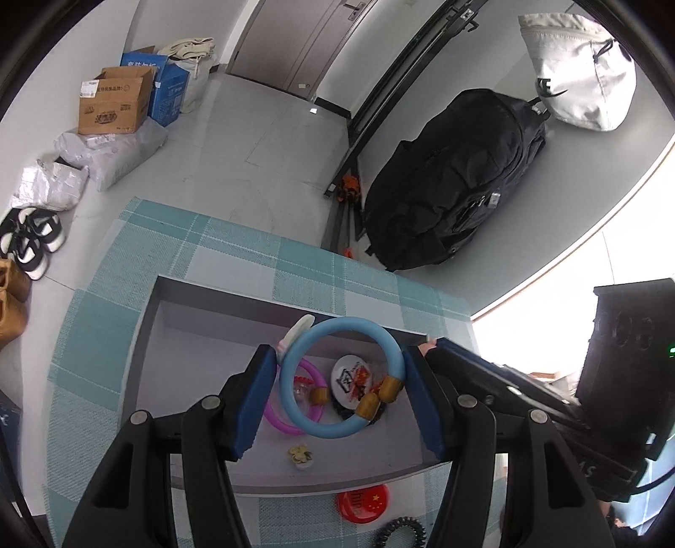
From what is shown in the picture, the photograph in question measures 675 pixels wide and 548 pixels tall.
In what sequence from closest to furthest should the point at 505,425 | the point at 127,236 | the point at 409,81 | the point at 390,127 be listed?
the point at 505,425 < the point at 127,236 < the point at 409,81 < the point at 390,127

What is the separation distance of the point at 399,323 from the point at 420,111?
0.954 metres

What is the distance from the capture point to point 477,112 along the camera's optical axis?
34.3 cm

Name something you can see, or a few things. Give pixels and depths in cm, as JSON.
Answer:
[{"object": "box", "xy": [152, 337], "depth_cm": 11.4}]

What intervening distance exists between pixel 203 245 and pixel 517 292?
47.1 cm

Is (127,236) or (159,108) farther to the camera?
(159,108)

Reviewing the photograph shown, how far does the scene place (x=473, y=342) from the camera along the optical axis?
1.025 feet

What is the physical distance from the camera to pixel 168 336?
14.3 cm

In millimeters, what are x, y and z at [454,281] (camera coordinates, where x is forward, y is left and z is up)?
(507, -247, 13)

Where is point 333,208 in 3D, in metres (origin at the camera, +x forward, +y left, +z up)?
(1.047, 0.012, 0.332)

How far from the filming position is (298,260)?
244 millimetres

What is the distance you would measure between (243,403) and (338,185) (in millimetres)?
1094

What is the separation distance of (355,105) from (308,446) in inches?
96.66

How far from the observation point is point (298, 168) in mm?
1115

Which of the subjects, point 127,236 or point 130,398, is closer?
point 130,398

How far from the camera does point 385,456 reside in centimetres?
17.2

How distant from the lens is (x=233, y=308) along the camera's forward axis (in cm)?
13.4

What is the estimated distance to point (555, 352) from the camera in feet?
1.096
